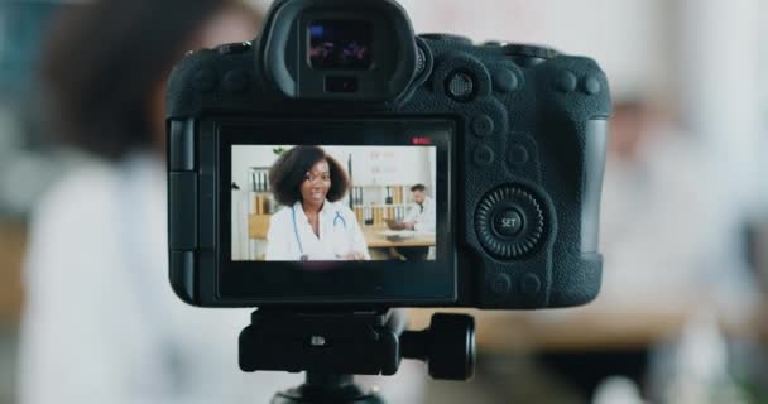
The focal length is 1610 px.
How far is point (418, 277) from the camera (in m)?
0.51
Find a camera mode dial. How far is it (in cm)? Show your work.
Position in the image: (509, 222)
Endpoints: (508, 186), (510, 258)
Span in pixels = √((510 − 508)² + (258 − 186)²) = 72 px
Actual span ≈ 2.3 cm
Depth = focal length × actual span / span in pixels = 1610 × 2.3 / 72 = 51.4 cm
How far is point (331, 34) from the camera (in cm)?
50.5
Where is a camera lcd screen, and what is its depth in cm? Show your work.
Position in the image: (336, 211)
Endpoints: (222, 208), (450, 213)
Span in pixels = √((450 − 222)² + (213 − 208)²) = 228 px
Actual span ≈ 7.1 cm
Depth = focal length × actual span / span in pixels = 1610 × 7.1 / 228 = 50.1 cm
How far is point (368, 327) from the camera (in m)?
0.50
